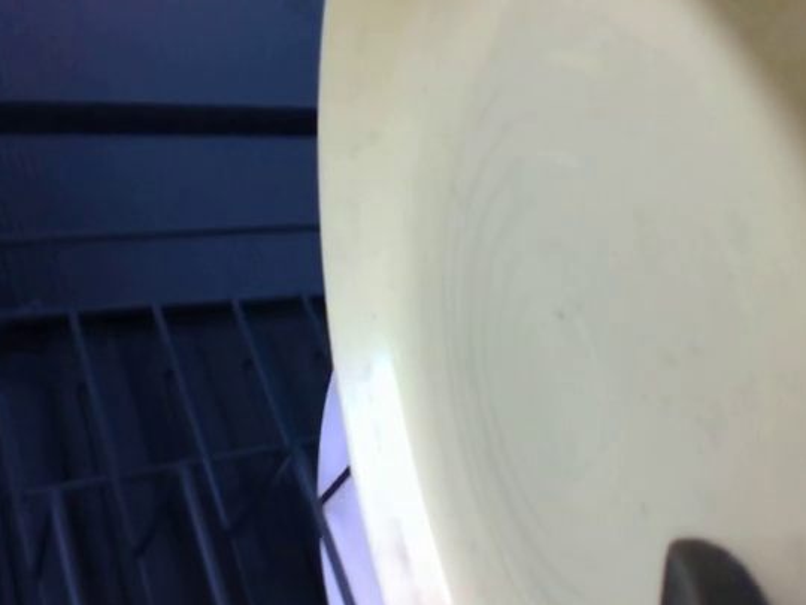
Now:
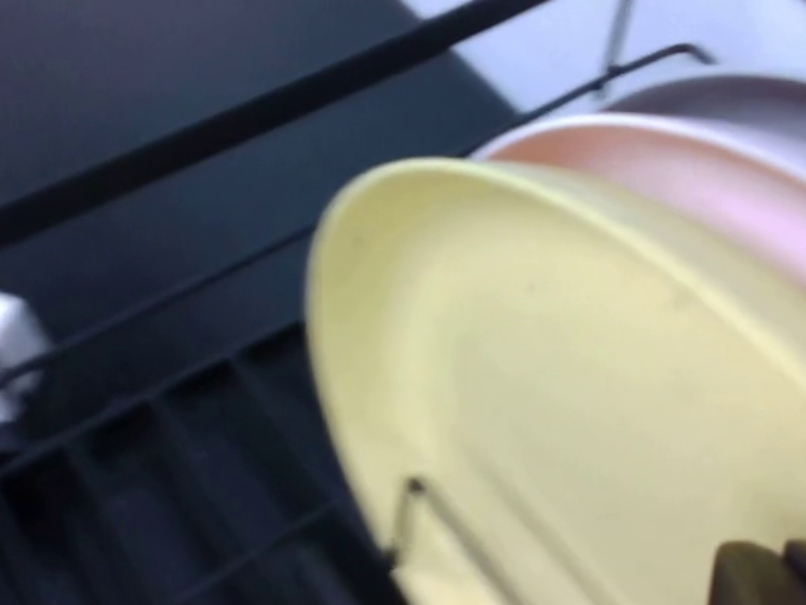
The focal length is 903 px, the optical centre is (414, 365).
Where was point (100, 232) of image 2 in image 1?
[67, 148]
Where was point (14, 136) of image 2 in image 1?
[18, 35]
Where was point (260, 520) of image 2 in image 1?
[125, 445]
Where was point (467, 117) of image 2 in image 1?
hidden
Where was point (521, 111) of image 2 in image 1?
hidden
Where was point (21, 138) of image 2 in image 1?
[25, 39]
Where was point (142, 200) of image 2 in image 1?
[116, 137]
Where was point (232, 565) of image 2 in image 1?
[85, 474]
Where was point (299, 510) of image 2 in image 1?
[163, 449]
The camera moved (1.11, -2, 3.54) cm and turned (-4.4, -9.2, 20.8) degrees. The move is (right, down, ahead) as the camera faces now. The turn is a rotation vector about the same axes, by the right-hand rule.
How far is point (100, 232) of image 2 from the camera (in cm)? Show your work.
Same point in image 1: (67, 148)
Lens distortion: small
Corrected for the turn = (67, 148) rotated by (4.4, 9.2, -20.8) degrees = (155, 196)
Parallax in x = 155 - 100 = 55 px
Pixels from centre = 155 - 414 = -259 px
Depth = (focal length * move right - pixels from centre * move ahead) / parallax = (903 * 1.11 - (-259) * 3.54) / 55 = (1002.33 - (-916.86)) / 55 = 1919.19 / 55 = 34.9 cm
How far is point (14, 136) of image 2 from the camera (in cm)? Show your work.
Same point in image 1: (18, 35)
Lens distortion: small
Corrected for the turn = (18, 35) rotated by (4.4, 9.2, -20.8) degrees = (73, 112)
Parallax in x = 73 - 14 = 59 px
Pixels from centre = 73 - 414 = -341 px
Depth = (focal length * move right - pixels from centre * move ahead) / parallax = (903 * 1.11 - (-341) * 3.54) / 59 = (1002.33 - (-1207.14)) / 59 = 2209.47 / 59 = 37.4 cm
